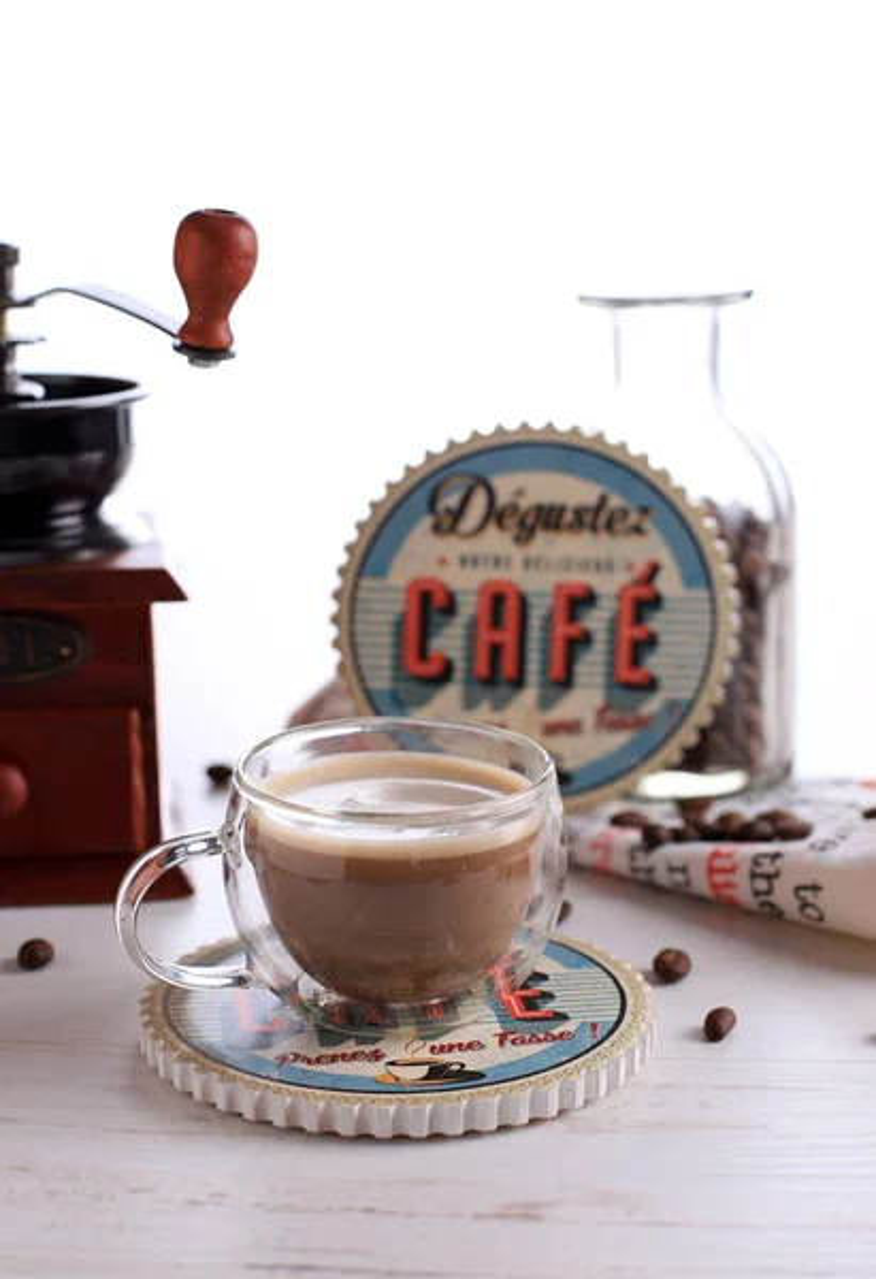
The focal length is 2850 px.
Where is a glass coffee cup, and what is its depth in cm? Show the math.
Location: (376, 864)
Endpoints: (116, 915), (559, 830)
Apparent size = √((559 − 116)² + (915 − 830)²) = 451 px
Physical size ≈ 10.2 cm
Distance = focal length × physical size / apparent size = 2850 × 10.2 / 451 = 64.5 cm
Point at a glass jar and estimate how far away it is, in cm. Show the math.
Location: (742, 514)
Endpoints: (666, 297), (764, 783)
Apparent size = √((764 − 666)² + (783 − 297)²) = 496 px
Physical size ≈ 14.0 cm
Distance = focal length × physical size / apparent size = 2850 × 14.0 / 496 = 80.4 cm
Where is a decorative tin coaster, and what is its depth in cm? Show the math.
Location: (410, 1060)
Endpoints: (150, 1060), (653, 1039)
Apparent size = √((653 − 150)² + (1060 − 1039)²) = 503 px
Physical size ≈ 11.3 cm
Distance = focal length × physical size / apparent size = 2850 × 11.3 / 503 = 64.0 cm
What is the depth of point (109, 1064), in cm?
65.7
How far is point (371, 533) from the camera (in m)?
0.805
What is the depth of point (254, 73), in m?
1.070
